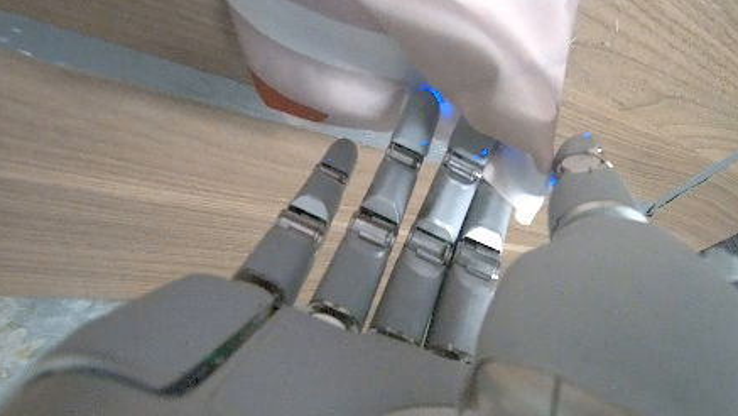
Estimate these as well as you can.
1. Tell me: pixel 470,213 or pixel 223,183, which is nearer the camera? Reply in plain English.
Pixel 470,213 sits closer.
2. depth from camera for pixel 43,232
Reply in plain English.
Roughly 11.1 in from the viewpoint.
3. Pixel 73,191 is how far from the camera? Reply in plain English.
Looks like 10.0 in.
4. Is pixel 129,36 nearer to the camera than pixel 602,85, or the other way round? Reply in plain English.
Closer: pixel 129,36
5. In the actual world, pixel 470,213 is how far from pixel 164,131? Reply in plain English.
6.9 in
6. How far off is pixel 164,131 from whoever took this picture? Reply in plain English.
Around 8.7 in.
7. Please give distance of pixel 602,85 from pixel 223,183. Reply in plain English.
Just about 9.6 in.
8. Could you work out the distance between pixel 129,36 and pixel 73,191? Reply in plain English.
Around 4.7 in.
